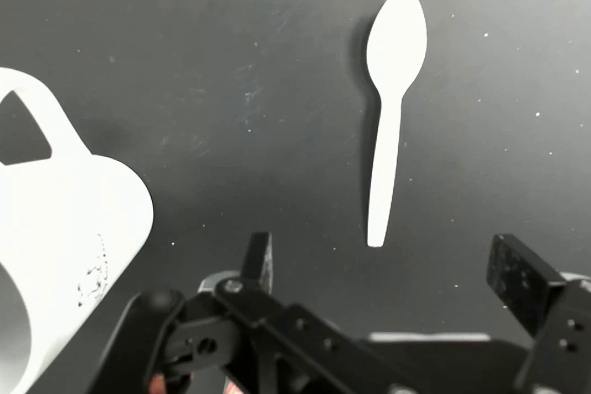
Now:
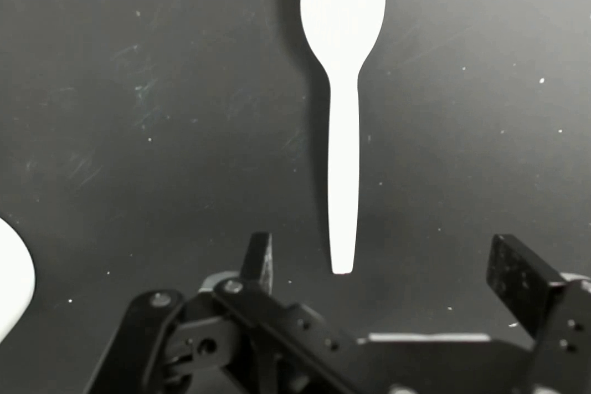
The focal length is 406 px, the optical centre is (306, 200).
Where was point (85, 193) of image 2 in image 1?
[198, 164]
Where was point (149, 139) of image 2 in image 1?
[249, 130]
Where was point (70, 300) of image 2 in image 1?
[173, 243]
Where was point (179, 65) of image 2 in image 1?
[277, 80]
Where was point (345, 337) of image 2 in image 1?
on the gripper
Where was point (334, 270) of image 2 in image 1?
[369, 244]
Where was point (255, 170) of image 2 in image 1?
[320, 160]
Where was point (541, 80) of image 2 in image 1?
[537, 113]
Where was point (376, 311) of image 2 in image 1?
[398, 281]
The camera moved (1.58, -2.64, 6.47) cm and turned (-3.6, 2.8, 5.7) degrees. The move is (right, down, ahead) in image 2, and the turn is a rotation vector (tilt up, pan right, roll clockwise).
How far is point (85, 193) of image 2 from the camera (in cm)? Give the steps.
Same point in image 1: (198, 164)
Lens distortion: small
Corrected for the turn = (198, 164) rotated by (3.6, -2.8, -5.7) degrees = (171, 150)
Disparity in x = 171 - 85 = 86 px
Pixels from centre = 171 - 306 = -135 px
Depth = (focal length * move right - pixels from centre * move ahead) / disparity = (406 * 1.58 - (-135) * 6.47) / 86 = (641.48 - (-873.45)) / 86 = 1514.93 / 86 = 17.6 cm
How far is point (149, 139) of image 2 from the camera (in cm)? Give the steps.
Same point in image 1: (249, 130)
Lens distortion: small
Corrected for the turn = (249, 130) rotated by (3.6, -2.8, -5.7) degrees = (220, 110)
Disparity in x = 220 - 149 = 71 px
Pixels from centre = 220 - 306 = -86 px
Depth = (focal length * move right - pixels from centre * move ahead) / disparity = (406 * 1.58 - (-86) * 6.47) / 71 = (641.48 - (-556.42)) / 71 = 1197.9 / 71 = 16.9 cm
